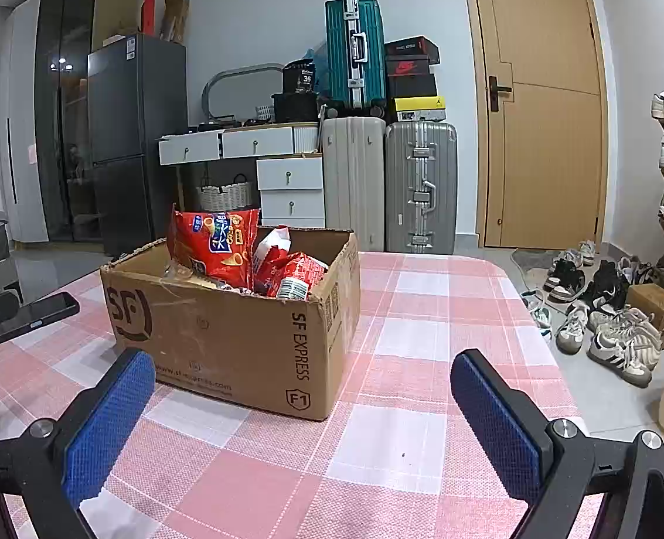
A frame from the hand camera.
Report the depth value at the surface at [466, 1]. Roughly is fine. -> 210cm.
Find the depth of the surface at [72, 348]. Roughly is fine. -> 36cm.
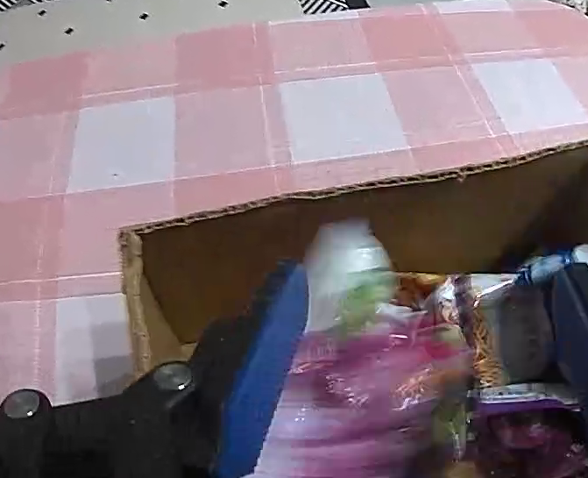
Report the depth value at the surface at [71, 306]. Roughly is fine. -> 33cm.
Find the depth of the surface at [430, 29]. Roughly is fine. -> 49cm.
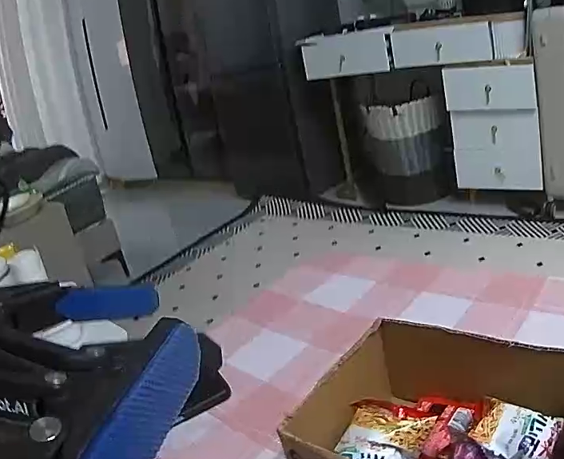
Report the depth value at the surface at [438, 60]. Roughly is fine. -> 195cm.
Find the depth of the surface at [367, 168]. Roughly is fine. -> 271cm.
